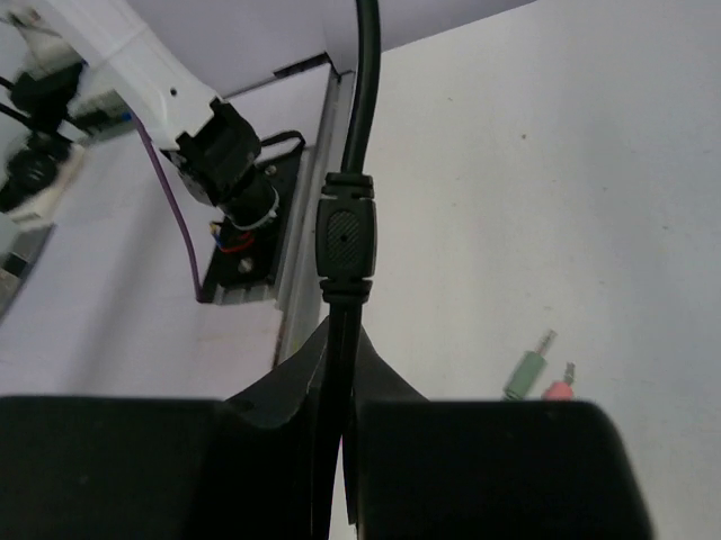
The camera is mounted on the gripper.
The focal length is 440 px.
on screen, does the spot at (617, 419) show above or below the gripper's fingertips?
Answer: In the image, the spot at (617, 419) is below the gripper's fingertips.
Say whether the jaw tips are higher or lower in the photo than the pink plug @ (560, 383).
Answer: The jaw tips are higher in the photo.
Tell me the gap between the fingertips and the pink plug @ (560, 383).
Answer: That's about 22.6 centimetres.
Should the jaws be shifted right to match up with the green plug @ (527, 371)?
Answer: Yep
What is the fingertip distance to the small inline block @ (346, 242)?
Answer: My estimate: 7.2 centimetres.
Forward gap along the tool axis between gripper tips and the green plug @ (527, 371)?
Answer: Around 6.9 centimetres to go.
